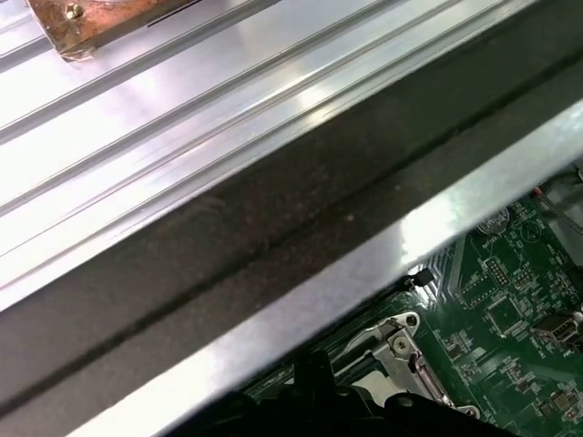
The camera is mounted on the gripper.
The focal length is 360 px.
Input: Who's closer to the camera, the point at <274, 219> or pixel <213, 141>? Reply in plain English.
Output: When the point at <274, 219> and pixel <213, 141> are compared by distance to the camera, the closer is the point at <274, 219>.
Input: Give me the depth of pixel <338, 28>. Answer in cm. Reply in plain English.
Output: Looking through the camera, pixel <338, 28> is about 22.8 centimeters away.
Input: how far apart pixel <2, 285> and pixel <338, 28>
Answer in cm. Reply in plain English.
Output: Between pixel <2, 285> and pixel <338, 28>, the distance is 24.6 centimeters.
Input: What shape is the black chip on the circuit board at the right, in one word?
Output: Square
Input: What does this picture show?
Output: A close view of a grooved silvery metal surface and a dark diagonal band with a shiny edge, with a green circuit board and a metal bracket at the lower right and a copper-coloured piece at the top left.
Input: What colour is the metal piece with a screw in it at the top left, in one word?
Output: Copper
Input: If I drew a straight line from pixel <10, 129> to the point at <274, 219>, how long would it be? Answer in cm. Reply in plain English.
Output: Measured in 3D, the distance from pixel <10, 129> to the point at <274, 219> is 23.9 centimeters.
